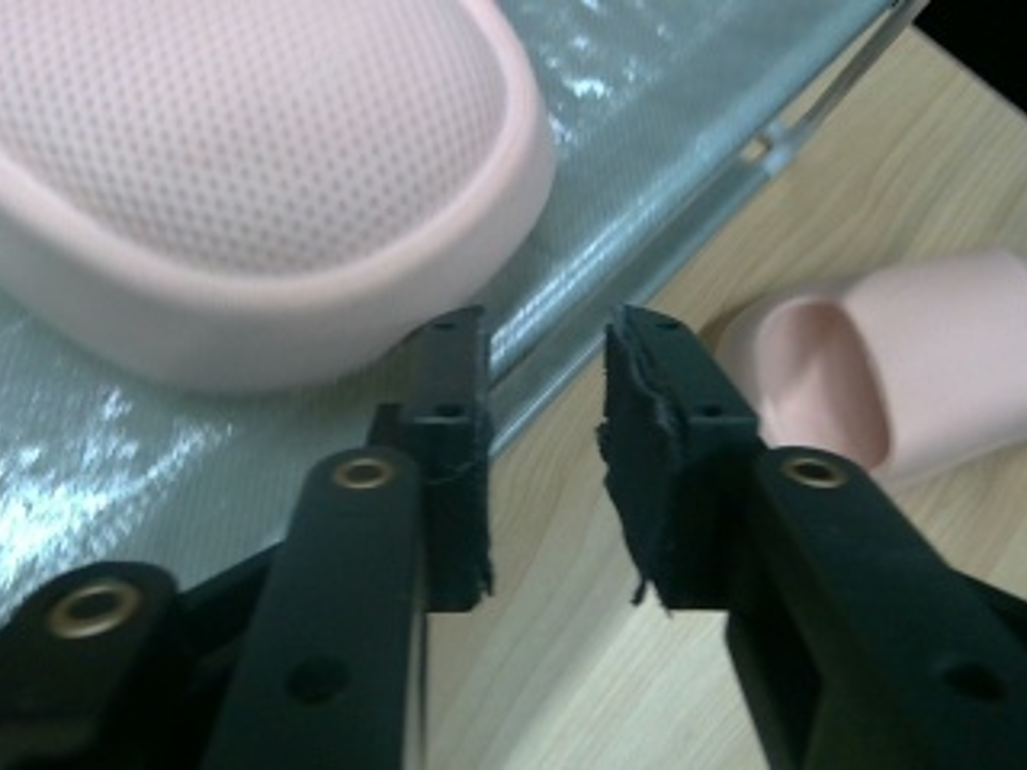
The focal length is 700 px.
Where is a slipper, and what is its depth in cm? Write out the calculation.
Location: (906, 367)
Edges: (921, 264), (961, 459)
Apparent span = sqrt((961 - 921)^2 + (459 - 264)^2) = 199 px
True span ≈ 8.6 cm
Depth = focal length * true span / apparent span = 700 * 8.6 / 199 = 30.3 cm
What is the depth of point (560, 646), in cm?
28.2
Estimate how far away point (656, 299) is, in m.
0.344
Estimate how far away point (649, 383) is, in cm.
9.5
